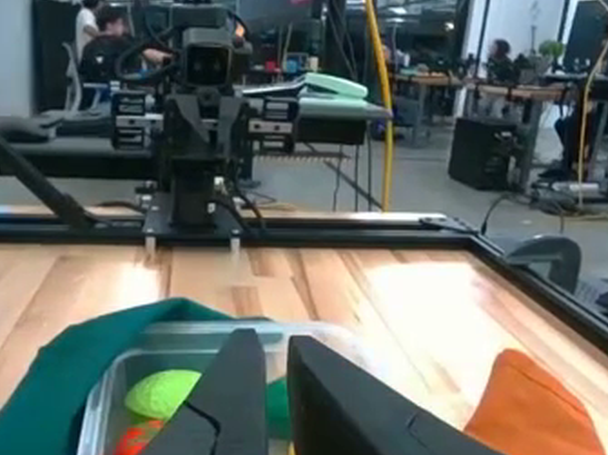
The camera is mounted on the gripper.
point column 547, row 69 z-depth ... 463.8 centimeters
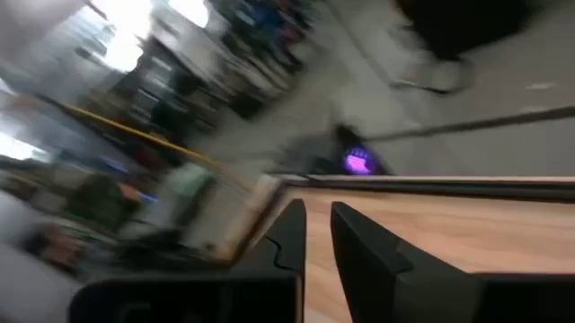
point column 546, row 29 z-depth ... 168.8 centimeters
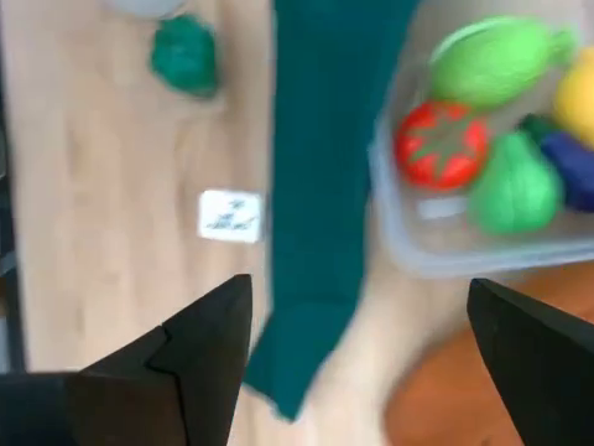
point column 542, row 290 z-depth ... 20.9 centimeters
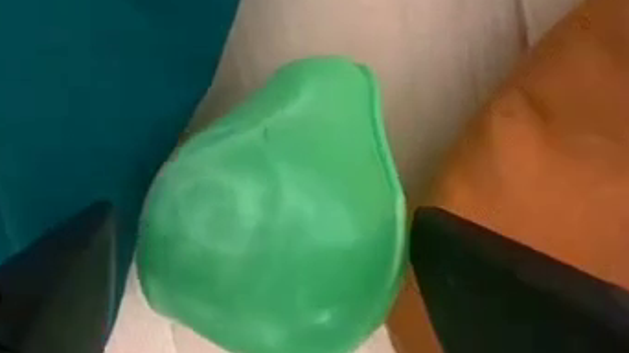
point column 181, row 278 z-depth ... 10.2 centimeters
